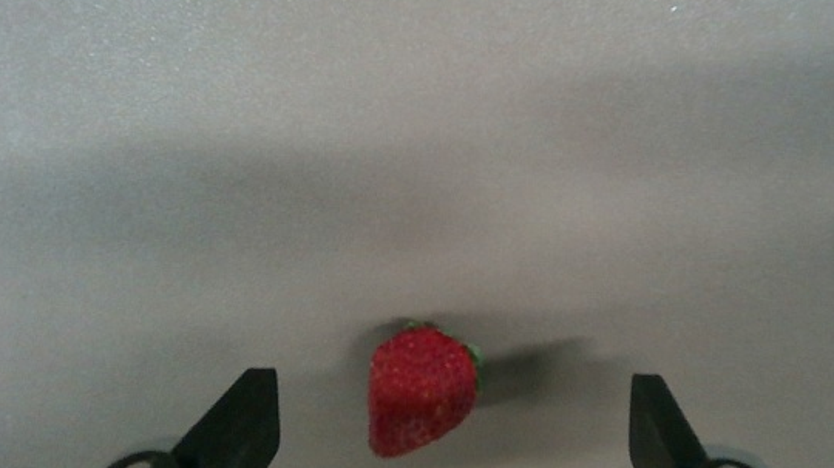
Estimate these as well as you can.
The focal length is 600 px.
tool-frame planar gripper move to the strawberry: left by 0.009 m, up by 0.010 m
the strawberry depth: 0.164 m
